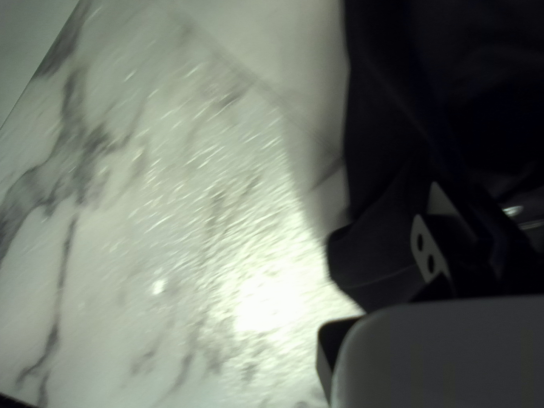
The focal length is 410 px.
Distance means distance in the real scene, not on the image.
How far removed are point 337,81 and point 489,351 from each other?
0.218 m

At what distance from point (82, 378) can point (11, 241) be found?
0.129 m

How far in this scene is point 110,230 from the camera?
283 mm

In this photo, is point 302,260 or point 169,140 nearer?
point 169,140

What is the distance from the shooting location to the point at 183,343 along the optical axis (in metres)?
0.329

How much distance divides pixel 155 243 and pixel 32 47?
138 millimetres

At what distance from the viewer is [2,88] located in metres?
0.239

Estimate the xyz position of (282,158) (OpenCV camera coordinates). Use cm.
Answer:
(0.7, -3.0, 27.5)

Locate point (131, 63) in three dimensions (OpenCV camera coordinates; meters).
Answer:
(-0.081, -0.081, 0.242)

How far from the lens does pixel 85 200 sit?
272 mm

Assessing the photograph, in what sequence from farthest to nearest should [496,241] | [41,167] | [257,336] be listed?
[257,336], [41,167], [496,241]

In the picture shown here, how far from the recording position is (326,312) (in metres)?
0.333

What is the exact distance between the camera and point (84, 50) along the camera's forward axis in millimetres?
236

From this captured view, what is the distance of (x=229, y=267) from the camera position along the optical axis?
1.001 ft

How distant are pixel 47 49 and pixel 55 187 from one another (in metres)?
0.083

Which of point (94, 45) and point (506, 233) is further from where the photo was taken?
point (94, 45)

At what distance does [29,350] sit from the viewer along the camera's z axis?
315 millimetres

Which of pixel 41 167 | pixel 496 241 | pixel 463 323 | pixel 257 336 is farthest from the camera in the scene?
pixel 257 336

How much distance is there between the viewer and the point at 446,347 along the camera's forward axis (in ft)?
0.220

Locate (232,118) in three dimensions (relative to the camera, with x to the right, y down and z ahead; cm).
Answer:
(-2.5, -5.4, 26.1)

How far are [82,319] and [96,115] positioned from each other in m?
0.156

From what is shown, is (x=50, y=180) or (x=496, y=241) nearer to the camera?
(x=496, y=241)

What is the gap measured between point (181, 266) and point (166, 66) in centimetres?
13.9
